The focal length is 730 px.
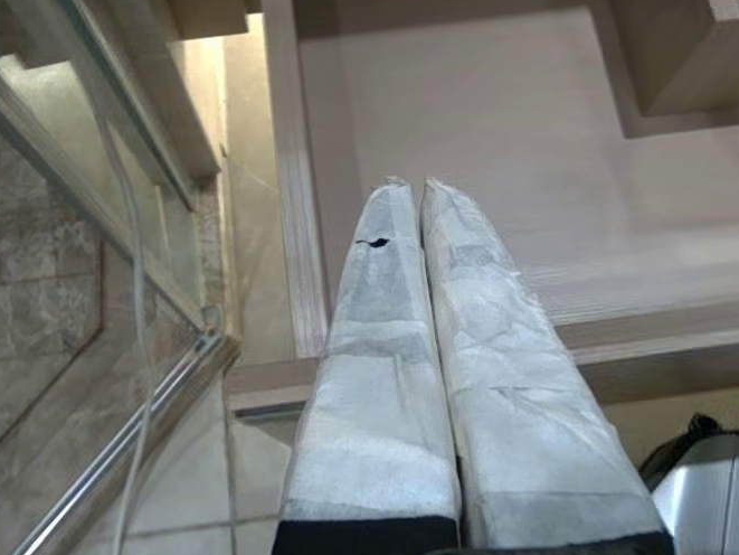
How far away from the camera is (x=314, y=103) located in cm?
52.8

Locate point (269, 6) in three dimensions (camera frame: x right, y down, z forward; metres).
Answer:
(-0.059, -0.160, 0.415)

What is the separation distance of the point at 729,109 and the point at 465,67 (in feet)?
0.649

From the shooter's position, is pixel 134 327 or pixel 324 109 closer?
pixel 324 109

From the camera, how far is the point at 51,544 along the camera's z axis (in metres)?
0.645

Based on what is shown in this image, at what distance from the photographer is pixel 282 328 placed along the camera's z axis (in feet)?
2.411

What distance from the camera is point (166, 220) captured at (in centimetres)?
63.0

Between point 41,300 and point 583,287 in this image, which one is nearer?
point 583,287

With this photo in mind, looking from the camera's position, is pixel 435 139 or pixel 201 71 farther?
pixel 201 71

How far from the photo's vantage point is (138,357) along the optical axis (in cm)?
68.6

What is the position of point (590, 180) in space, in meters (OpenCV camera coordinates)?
(0.158, -0.070, 0.516)

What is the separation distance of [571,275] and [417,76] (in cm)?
18.7

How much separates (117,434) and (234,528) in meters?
0.139

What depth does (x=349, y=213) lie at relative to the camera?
50.2cm

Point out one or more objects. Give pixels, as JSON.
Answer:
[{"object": "white cable", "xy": [138, 299]}, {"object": "glass panel", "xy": [7, 52]}]

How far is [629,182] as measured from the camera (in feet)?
1.694

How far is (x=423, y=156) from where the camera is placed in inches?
20.42

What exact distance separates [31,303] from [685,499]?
0.607m
